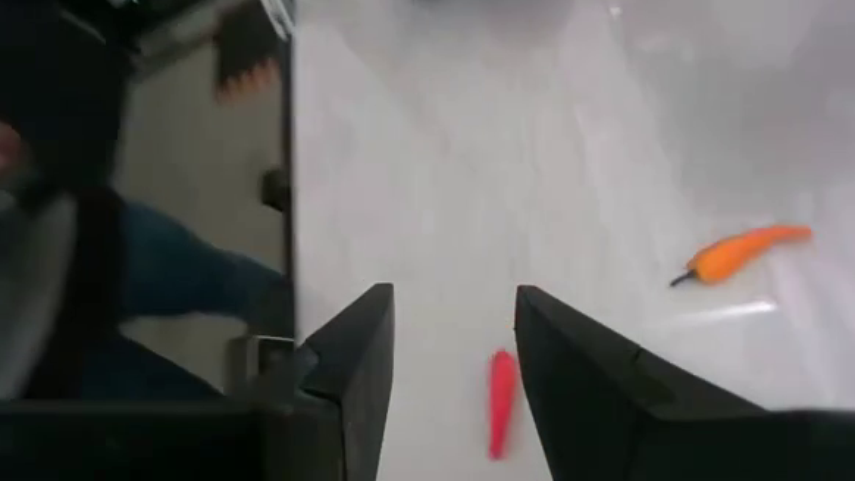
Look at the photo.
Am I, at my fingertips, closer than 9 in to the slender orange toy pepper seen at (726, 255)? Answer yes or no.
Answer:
yes
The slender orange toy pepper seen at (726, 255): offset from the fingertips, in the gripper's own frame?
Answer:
5.7 in right, then 1.7 in down, then 4.7 in forward
